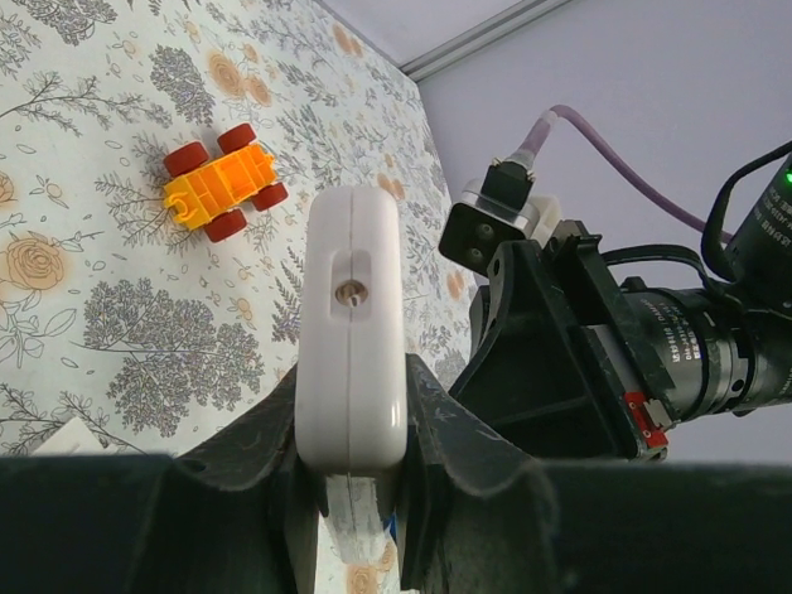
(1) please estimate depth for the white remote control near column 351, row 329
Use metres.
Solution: Approximately 0.086 metres.
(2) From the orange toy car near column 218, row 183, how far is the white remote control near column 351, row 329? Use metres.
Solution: Approximately 0.302 metres.
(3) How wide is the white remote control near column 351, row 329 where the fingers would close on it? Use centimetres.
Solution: Approximately 1.6 centimetres.
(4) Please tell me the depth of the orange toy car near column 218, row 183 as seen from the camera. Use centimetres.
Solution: Approximately 36.0 centimetres.
